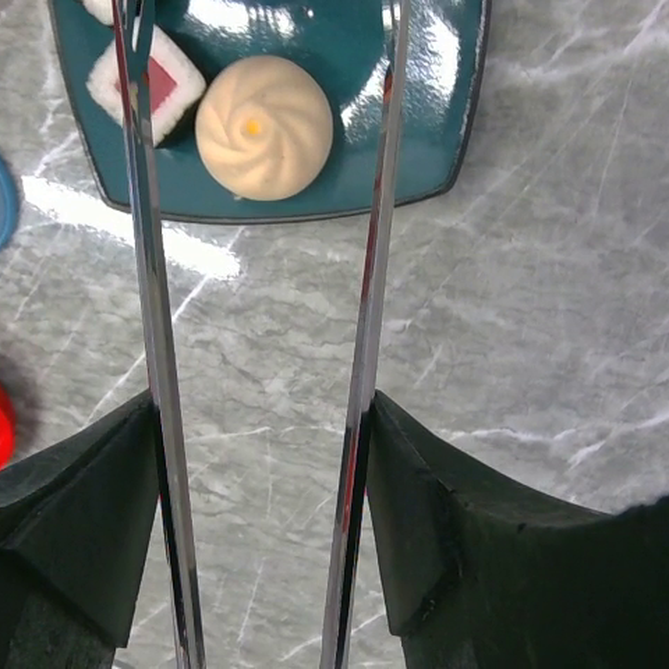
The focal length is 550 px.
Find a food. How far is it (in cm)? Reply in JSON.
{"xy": [264, 112], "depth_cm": 21.8}
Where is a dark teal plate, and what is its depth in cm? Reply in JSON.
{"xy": [335, 38], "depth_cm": 22.7}
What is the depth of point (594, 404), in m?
0.280
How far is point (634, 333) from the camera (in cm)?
26.3
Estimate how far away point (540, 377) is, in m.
0.281
